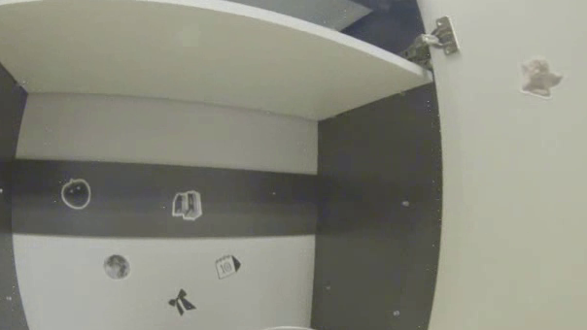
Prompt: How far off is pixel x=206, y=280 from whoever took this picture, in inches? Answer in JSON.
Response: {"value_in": 17.2}

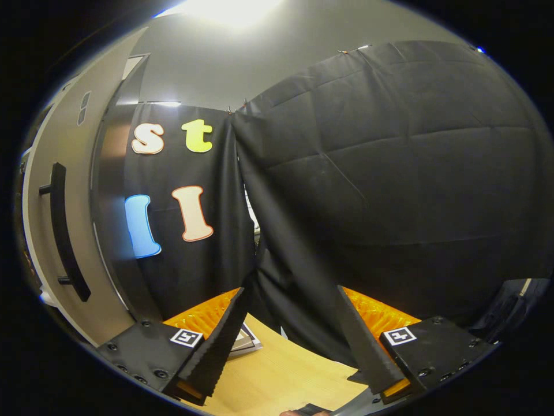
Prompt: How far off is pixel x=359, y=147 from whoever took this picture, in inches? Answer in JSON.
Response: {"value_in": 20.9}

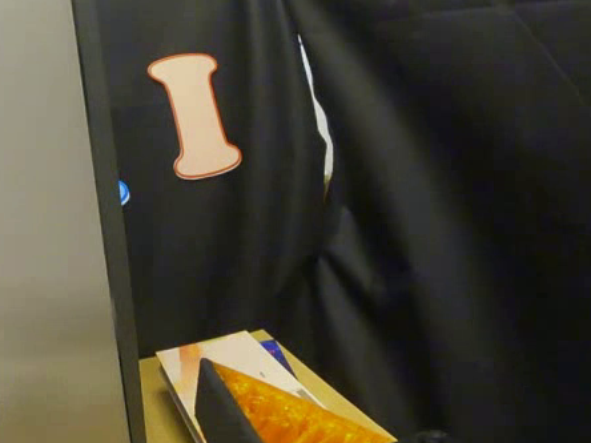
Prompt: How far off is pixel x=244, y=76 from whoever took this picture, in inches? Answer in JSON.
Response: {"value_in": 38.5}

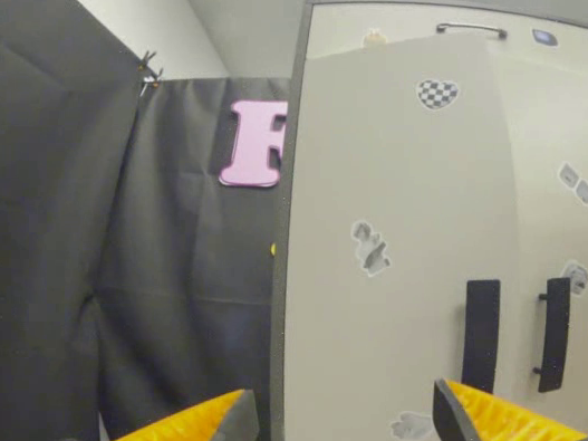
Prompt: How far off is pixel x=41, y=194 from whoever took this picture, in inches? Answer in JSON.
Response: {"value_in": 29.6}

